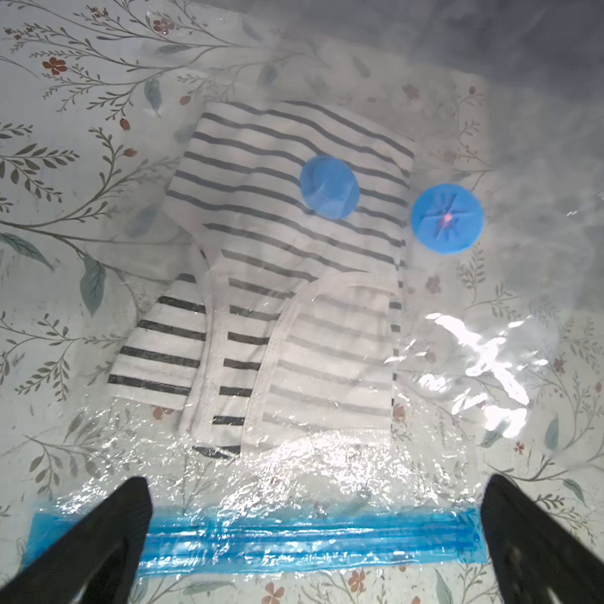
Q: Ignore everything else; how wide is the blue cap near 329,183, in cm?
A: 5.6 cm
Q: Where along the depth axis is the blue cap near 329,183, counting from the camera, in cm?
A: 29.5 cm
